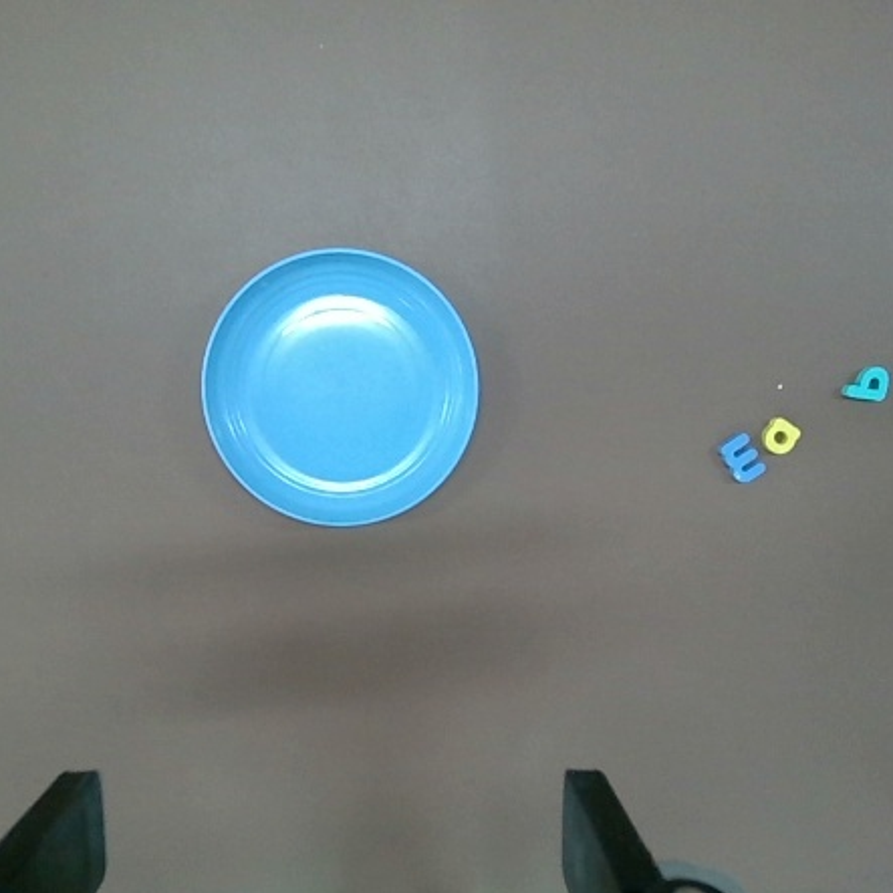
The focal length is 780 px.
Operator: How far is the blue plate seen at (341,367) from the end effector fingertips?
Robot: ~44 cm
